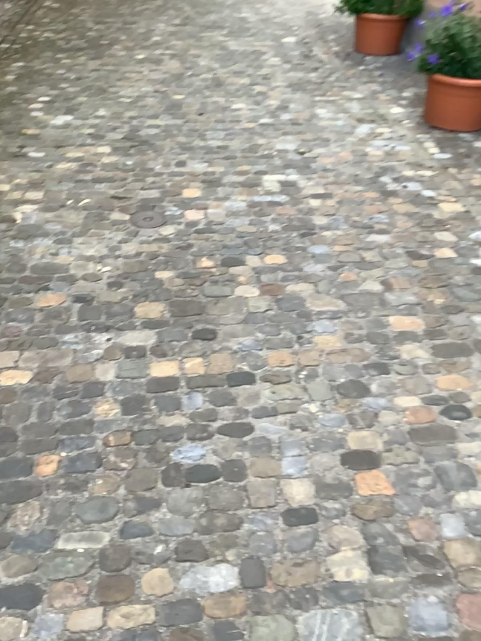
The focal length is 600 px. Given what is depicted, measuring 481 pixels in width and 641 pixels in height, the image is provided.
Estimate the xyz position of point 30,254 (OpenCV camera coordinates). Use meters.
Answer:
(-0.96, -0.30, 2.71)

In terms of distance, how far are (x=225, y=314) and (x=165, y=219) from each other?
2.70 feet

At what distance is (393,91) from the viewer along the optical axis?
479cm

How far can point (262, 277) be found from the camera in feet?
8.61

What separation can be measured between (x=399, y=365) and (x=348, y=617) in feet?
3.17

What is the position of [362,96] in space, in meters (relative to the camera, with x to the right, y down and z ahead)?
(0.95, -1.75, 4.64)

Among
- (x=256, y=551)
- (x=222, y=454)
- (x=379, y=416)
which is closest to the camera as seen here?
(x=256, y=551)

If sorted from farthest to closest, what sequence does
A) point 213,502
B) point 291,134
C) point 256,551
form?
point 291,134 > point 213,502 > point 256,551

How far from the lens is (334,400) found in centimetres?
205

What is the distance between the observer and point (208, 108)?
14.1 feet

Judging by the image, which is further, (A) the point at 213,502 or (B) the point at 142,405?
(B) the point at 142,405

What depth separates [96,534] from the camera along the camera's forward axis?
163 cm

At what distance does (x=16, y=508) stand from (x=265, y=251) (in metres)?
1.58

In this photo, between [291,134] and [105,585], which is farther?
[291,134]

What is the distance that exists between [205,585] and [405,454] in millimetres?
736

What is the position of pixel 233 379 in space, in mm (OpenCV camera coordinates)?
(-24, 209, 2115)

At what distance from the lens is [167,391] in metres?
2.06

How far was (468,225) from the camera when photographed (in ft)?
10.0

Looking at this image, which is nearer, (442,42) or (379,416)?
(379,416)

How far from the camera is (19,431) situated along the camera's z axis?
1894mm

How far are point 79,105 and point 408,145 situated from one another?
234 cm

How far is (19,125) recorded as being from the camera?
13.0 feet

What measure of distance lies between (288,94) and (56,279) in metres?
2.86
